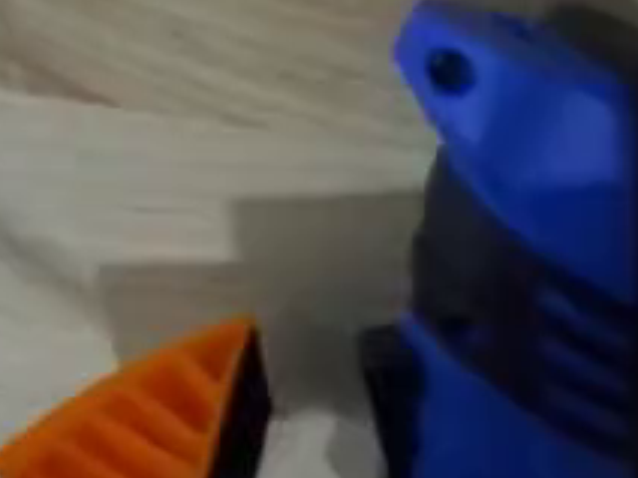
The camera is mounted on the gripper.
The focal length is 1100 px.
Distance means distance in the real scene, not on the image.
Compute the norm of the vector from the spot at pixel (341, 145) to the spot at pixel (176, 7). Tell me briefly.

Straight line: 0.035 m.

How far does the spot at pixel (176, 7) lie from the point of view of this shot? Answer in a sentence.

I'd estimate 0.190 m.

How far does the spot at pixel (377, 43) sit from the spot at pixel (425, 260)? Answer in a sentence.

My estimate is 0.038 m.

